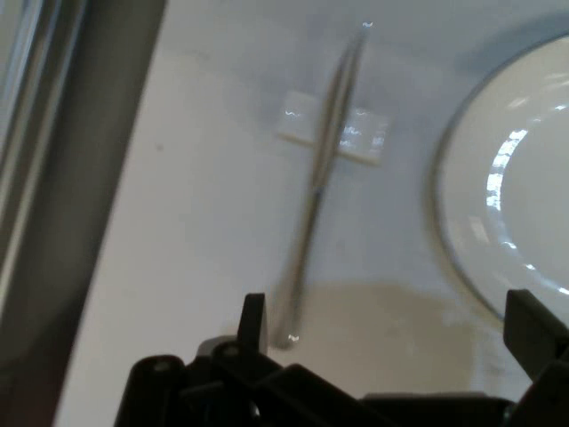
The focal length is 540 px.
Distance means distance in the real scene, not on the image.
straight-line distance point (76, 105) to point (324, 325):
34.5cm
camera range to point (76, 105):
54.0cm
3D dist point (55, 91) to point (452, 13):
35.9cm
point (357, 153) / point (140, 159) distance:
17.5cm
